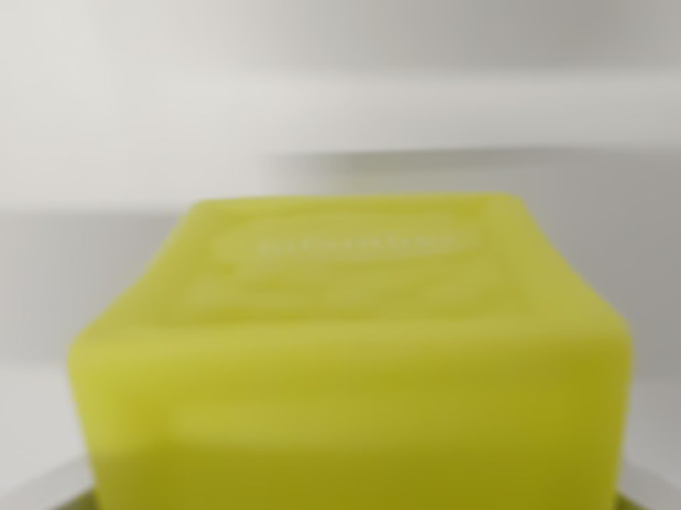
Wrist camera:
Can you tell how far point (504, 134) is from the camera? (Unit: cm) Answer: The camera is 15.0 cm from point (504, 134).
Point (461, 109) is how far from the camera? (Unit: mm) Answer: Depth: 149 mm.
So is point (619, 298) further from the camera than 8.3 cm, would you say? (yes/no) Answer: Yes
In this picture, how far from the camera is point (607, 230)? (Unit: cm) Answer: Roughly 15.6 cm.
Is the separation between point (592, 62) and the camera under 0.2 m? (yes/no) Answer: Yes
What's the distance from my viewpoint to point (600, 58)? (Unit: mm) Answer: Looks like 144 mm.
